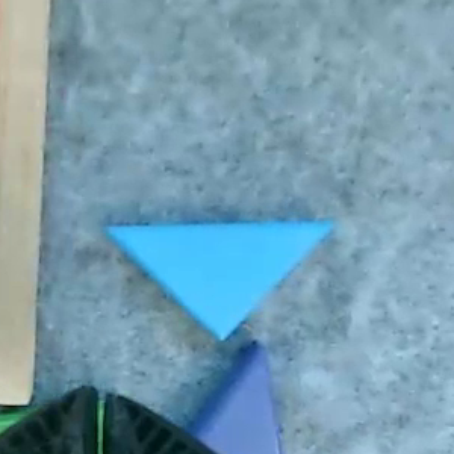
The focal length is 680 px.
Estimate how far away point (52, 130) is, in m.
0.148
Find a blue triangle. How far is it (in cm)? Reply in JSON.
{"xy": [215, 267], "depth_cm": 14.3}
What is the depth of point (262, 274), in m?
0.144
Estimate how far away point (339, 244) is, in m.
0.152
